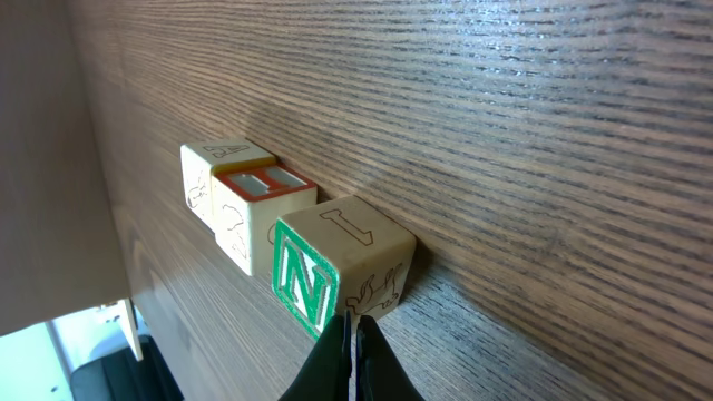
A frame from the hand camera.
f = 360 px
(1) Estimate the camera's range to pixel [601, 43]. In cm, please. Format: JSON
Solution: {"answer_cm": 6.3}
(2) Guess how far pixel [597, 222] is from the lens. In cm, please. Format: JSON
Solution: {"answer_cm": 7.0}
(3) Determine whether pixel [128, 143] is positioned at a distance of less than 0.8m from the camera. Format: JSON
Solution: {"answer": true}
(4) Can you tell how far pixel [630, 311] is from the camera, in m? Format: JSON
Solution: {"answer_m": 0.069}
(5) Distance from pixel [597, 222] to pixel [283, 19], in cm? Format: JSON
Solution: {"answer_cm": 11.6}
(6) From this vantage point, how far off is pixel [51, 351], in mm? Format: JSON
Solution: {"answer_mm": 2026}
